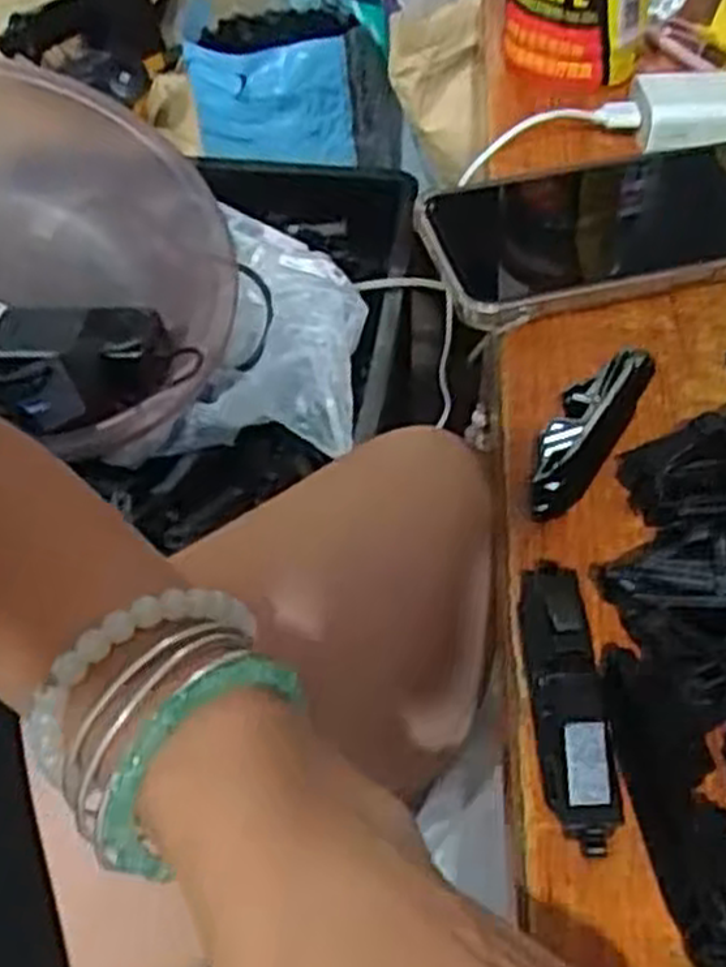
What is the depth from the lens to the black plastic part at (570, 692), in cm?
26.9
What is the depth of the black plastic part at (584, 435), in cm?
33.4
